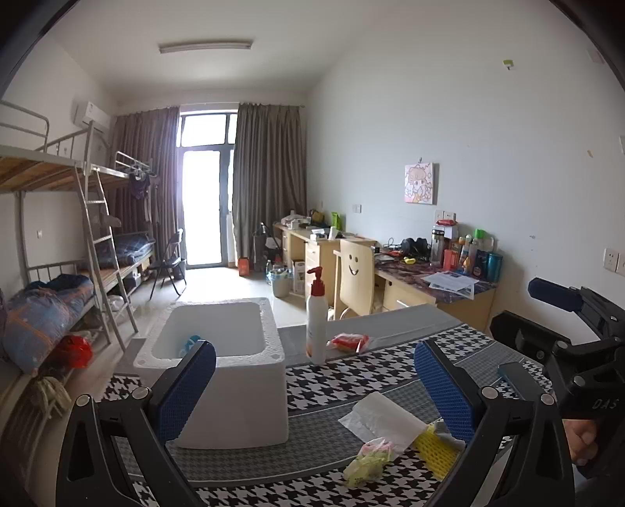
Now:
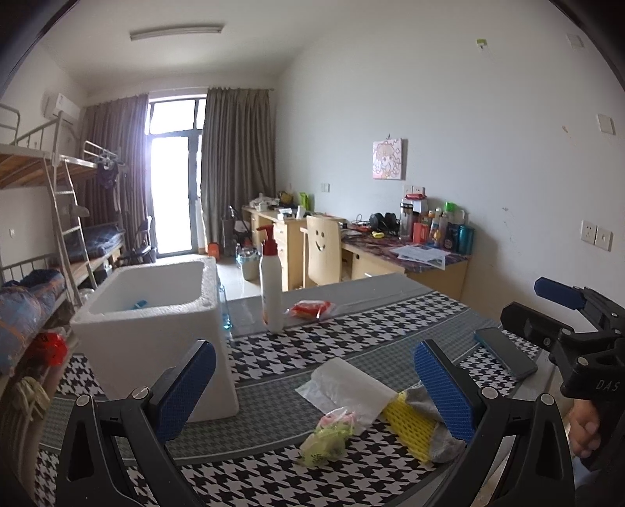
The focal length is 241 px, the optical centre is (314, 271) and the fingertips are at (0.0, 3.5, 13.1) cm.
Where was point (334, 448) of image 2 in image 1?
[373, 473]
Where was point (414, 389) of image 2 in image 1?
[442, 422]
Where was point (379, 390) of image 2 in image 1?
[412, 422]
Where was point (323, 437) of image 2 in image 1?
[365, 464]
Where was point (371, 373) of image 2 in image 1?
[405, 405]
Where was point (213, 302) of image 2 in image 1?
[280, 354]
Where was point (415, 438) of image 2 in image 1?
[440, 464]
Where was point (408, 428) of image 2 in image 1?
[434, 455]
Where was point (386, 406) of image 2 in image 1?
[417, 437]
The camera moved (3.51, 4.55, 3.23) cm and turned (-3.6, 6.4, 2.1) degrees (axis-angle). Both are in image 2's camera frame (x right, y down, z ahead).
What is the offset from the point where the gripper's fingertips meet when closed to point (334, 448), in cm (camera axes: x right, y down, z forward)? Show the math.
In image 1: (373, 473)
Lens distortion: too large to triangulate
Estimated depth ≈ 19.1 cm
Right of the camera ≈ 1.9 cm
Down from the camera ≈ 17.7 cm
From the fingertips = (right, down, depth) − fingertips = (1.9, 17.7, 19.1) − (0.0, 3.5, 13.1) = (1.9, 14.2, 6.0) cm
Between the fingers? no
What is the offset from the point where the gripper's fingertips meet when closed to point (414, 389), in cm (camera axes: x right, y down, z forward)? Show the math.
In image 1: (442, 422)
Lens distortion: too large to triangulate
Estimated depth ≈ 27.0 cm
Right of the camera ≈ 13.2 cm
Down from the camera ≈ 15.6 cm
From the fingertips = (right, down, depth) − fingertips = (13.2, 15.6, 27.0) − (0.0, 3.5, 13.1) = (13.2, 12.1, 13.9) cm
Between the fingers? no
